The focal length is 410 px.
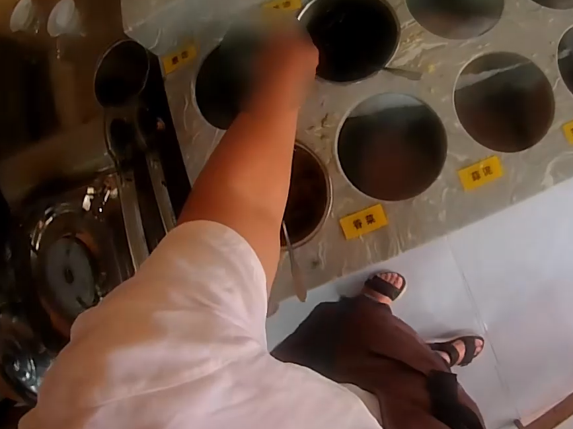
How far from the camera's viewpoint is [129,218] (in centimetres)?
50.2

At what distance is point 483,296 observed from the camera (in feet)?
3.836

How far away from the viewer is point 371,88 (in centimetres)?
52.9

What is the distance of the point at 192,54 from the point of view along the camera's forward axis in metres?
0.581

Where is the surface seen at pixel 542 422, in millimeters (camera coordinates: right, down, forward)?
(818, 767, 1083)

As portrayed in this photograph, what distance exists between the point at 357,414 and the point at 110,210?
410mm

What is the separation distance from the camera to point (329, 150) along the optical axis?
538 mm

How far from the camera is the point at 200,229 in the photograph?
10.83 inches

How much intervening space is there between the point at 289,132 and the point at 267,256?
0.142 m

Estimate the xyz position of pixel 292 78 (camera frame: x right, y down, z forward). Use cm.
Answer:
(0.2, -14.5, 42.5)

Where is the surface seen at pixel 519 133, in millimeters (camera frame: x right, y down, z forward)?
(407, -141, 626)

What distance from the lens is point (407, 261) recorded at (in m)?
1.190

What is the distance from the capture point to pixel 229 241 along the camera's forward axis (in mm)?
263

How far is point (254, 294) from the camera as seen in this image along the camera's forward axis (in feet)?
0.823
